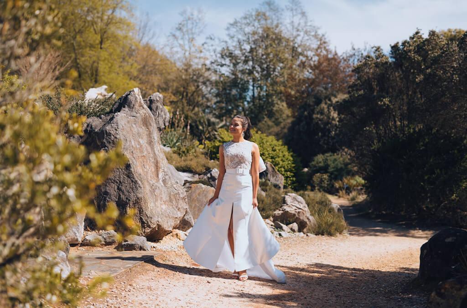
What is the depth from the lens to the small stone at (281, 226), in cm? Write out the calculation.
Edges: (273, 223), (290, 231)
Real size parallel to the image plane ≈ 44.6 cm
Size in pixels = sqrt((290 - 273)^2 + (231 - 223)^2) = 19 px
Focal length ≈ 450 px
Depth = focal length * real size / size in pixels = 450 * 44.6 / 19 = 1056.3 cm
